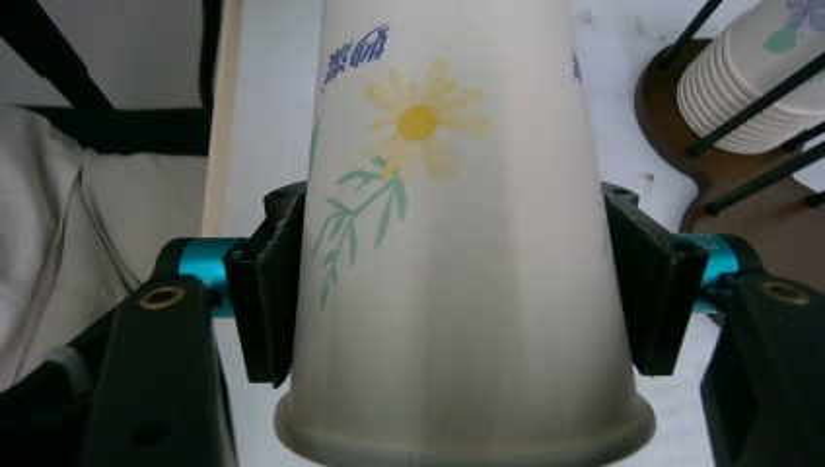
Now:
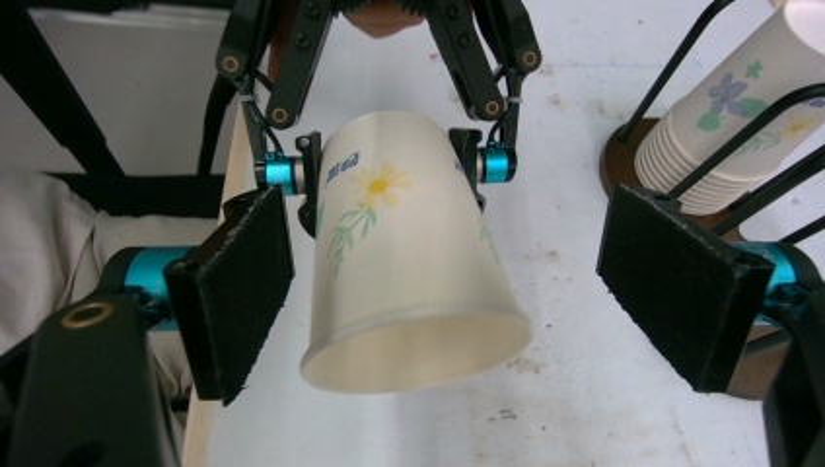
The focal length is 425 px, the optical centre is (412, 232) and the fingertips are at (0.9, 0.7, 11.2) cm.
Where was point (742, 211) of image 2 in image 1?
[813, 151]
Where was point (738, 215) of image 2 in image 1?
[805, 156]
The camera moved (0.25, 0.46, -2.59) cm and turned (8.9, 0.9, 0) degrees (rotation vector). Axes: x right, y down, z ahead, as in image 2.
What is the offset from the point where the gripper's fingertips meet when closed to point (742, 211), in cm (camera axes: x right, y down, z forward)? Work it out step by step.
In image 1: (813, 151)
Lens distortion: small
With the camera's turn undone = (813, 151) rotated by (-8.9, -0.9, 0) degrees = (794, 219)
Disparity in x = 794 - 742 = 52 px
Pixels from centre = 794 - 412 = 382 px
Depth = (focal length * move right - pixels from centre * move ahead) / disparity = (425 * 0.25 - 382 * (-2.59)) / 52 = (106.25 - (-989.38)) / 52 = 1095.63 / 52 = 21.1 cm
Right of the camera: about 16.6 cm
Down from the camera: about -1.1 cm
From the fingertips = (right, down, depth) - fingertips = (16.6, -1.1, 21.1) - (0.9, 0.7, 11.2) = (15.7, -1.8, 9.9) cm
Between the fingers? no
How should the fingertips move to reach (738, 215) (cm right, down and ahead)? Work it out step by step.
In image 1: (805, 156)
Lens distortion: small
With the camera's turn undone = (805, 156) rotated by (-8.9, -0.9, 0) degrees = (787, 223)
Disparity in x = 787 - 738 = 49 px
Pixels from centre = 787 - 412 = 375 px
Depth = (focal length * move right - pixels from centre * move ahead) / disparity = (425 * 0.25 - 375 * (-2.59)) / 49 = (106.25 - (-971.25)) / 49 = 1077.5 / 49 = 22.0 cm
Right of the camera: about 17.1 cm
Down from the camera: about -0.9 cm
From the fingertips = (right, down, depth) - fingertips = (17.1, -0.9, 22.0) - (0.9, 0.7, 11.2) = (16.2, -1.6, 10.8) cm
Between the fingers? no
